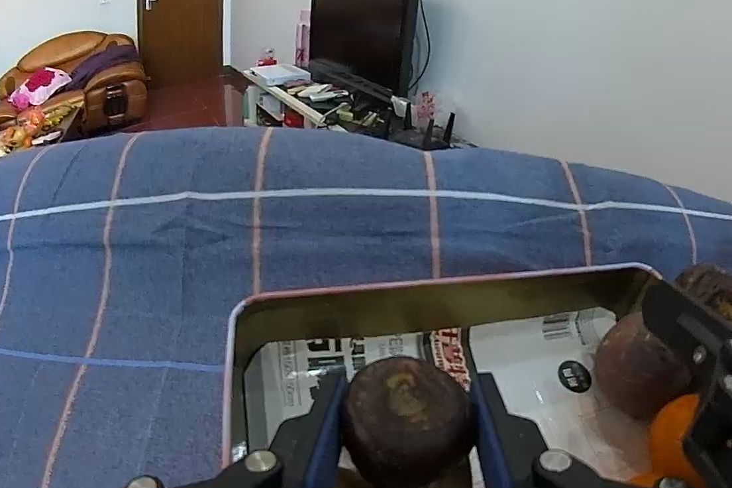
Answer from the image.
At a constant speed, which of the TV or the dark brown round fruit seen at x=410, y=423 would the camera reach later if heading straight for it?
the TV
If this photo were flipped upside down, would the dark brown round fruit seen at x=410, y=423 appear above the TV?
yes
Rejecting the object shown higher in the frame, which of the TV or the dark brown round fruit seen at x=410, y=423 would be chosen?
the dark brown round fruit
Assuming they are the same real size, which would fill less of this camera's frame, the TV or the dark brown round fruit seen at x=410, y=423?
the TV
